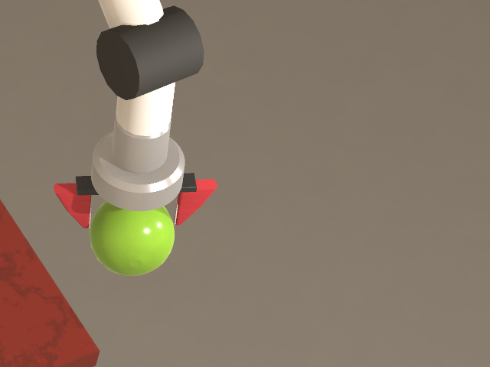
- Q: distance between the point at (150, 264) and the point at (369, 259)? In cm, please.
- About 153 cm apart.
- Q: distance between the point at (473, 300) and the point at (8, 312)? In cm, please.
- About 131 cm apart.
- Q: distance between the point at (3, 252) and the point at (96, 167)? In cm, please.
- About 46 cm apart.
- For the point at (3, 252) and the point at (473, 300), whose distance to the camera is larger?
- My answer is the point at (473, 300).
- Can you tell me whether the point at (8, 312) or the point at (159, 277) is closer to the camera?
- The nearer one is the point at (8, 312).
- I want to know how far the point at (369, 259) is from the camera. In cm, please.
- 318 cm or so.
- How far does the point at (150, 264) lie from the point of view of this shot? In cm, please.
- About 168 cm.
- Compute the depth of the point at (96, 167) in camera coordinates. In cm, please.
- Close to 163 cm.
